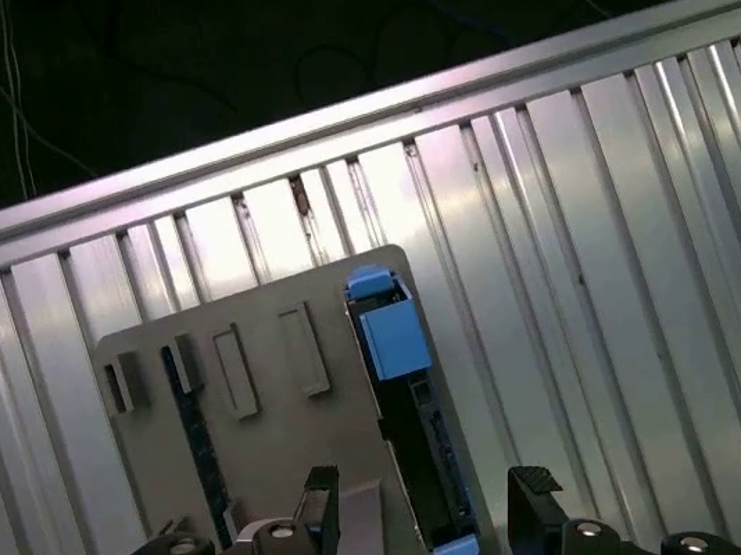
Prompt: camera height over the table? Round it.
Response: 0.37 meters

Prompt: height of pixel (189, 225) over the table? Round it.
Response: 0.00 meters

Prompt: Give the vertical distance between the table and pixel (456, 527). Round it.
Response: 0.16 meters

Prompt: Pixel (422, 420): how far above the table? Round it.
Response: 0.16 meters

